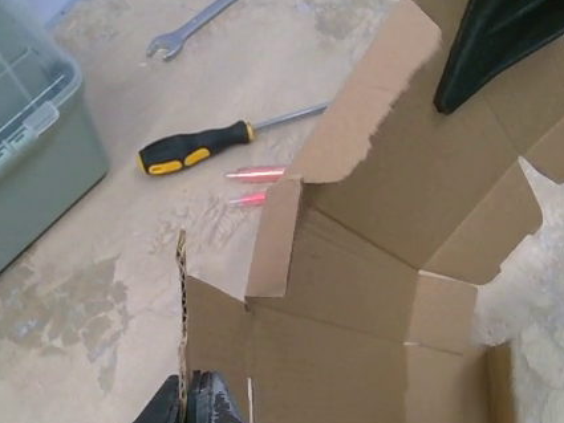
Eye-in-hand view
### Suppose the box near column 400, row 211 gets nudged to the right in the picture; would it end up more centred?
no

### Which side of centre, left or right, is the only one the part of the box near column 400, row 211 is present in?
right

